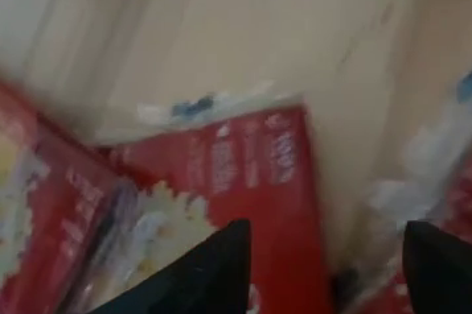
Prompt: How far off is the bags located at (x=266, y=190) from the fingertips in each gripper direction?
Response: left 1.9 cm, up 0.1 cm, forward 3.0 cm

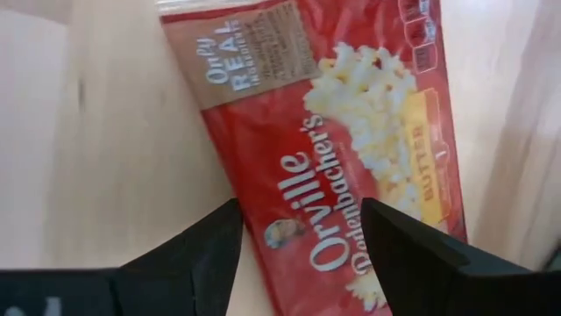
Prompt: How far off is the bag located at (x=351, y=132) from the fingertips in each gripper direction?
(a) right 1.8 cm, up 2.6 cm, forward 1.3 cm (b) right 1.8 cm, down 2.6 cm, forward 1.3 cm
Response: (a)

